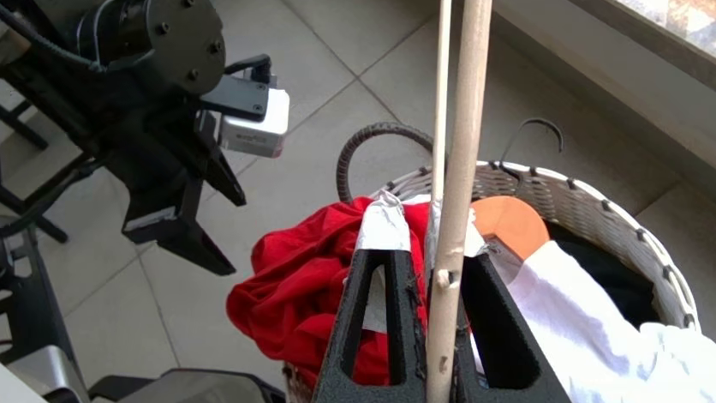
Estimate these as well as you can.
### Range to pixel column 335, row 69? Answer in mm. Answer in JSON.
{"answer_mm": 1225}

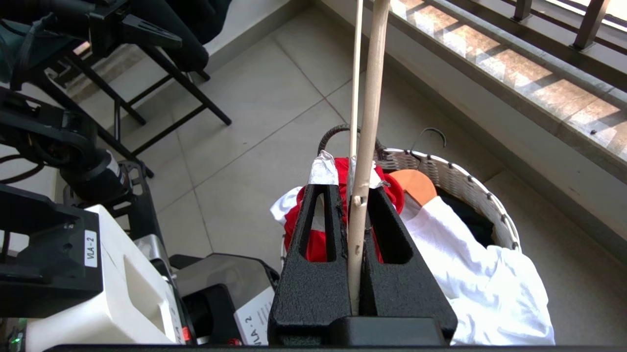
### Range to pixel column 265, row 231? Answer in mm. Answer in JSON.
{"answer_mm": 999}

